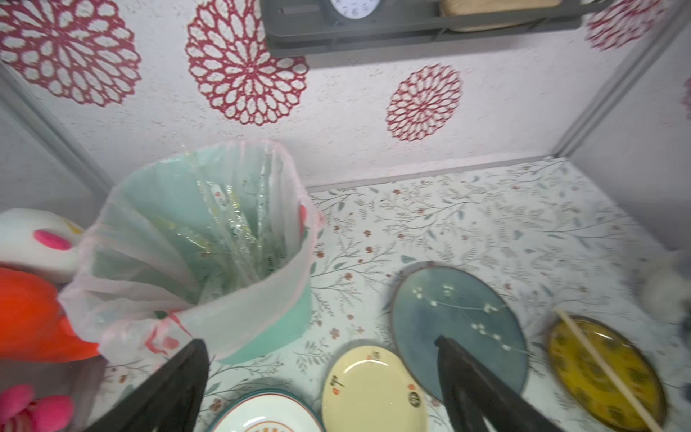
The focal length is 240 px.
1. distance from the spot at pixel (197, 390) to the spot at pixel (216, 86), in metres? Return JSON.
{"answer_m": 0.467}
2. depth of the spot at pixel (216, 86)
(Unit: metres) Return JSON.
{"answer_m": 0.434}
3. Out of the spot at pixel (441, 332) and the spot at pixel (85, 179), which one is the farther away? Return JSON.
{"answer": "spot at pixel (85, 179)"}
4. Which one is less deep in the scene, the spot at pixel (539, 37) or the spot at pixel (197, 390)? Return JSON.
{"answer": "spot at pixel (197, 390)"}
